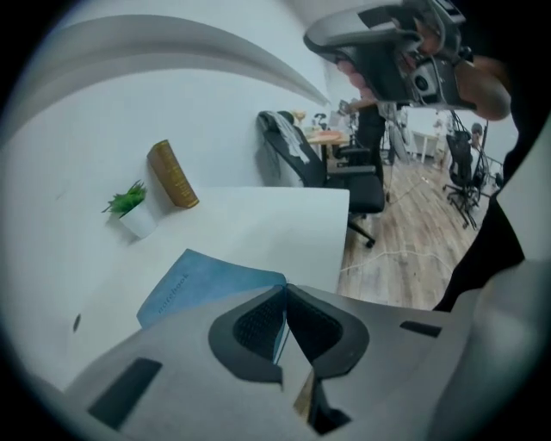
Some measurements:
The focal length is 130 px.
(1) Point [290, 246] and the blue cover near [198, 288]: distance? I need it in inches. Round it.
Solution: 6 in
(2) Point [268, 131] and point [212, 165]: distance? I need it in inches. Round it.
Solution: 17 in
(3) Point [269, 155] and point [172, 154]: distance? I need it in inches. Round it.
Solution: 30 in
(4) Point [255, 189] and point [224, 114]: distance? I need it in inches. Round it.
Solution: 22 in
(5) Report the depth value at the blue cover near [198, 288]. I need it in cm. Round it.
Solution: 15 cm
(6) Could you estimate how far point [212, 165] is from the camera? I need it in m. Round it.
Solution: 0.58 m
